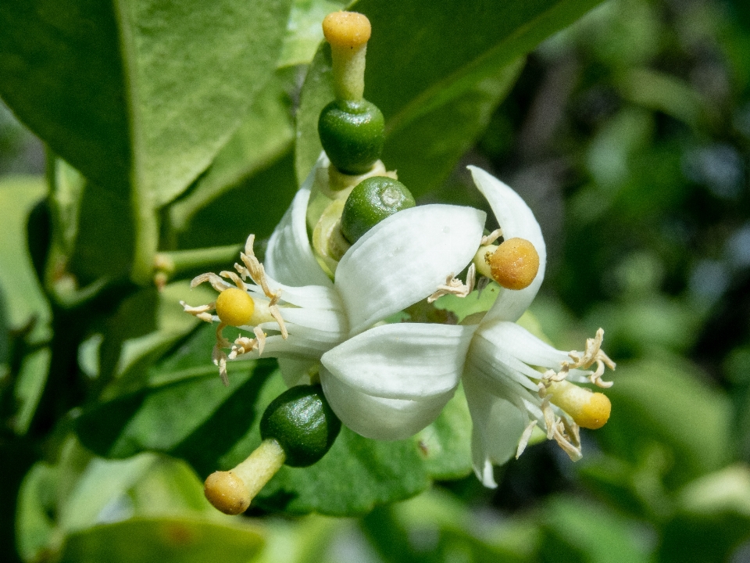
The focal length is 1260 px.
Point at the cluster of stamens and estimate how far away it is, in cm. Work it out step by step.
Position in the image: (239, 308)
Edge pixels: (228, 383), (248, 236)
Size in pixels = √((248 − 228)² + (383 − 236)²) = 148 px
Actual size ≈ 1.0 cm
Depth = focal length × actual size / size in pixels = 1260 × 1.0 / 148 = 8.5 cm
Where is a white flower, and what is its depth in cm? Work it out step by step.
Position in the image: (478, 356)
Edge pixels: (326, 394), (600, 342)
Size in pixels = √((600 − 326)² + (394 − 342)²) = 279 px
Actual size ≈ 1.9 cm
Depth = focal length × actual size / size in pixels = 1260 × 1.9 / 279 = 8.6 cm
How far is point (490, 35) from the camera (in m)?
0.102
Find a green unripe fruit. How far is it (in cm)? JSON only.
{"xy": [301, 424], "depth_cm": 8.3}
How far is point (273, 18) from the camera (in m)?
0.100
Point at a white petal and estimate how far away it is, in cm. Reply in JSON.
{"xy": [512, 228], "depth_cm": 8.7}
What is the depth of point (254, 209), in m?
0.115
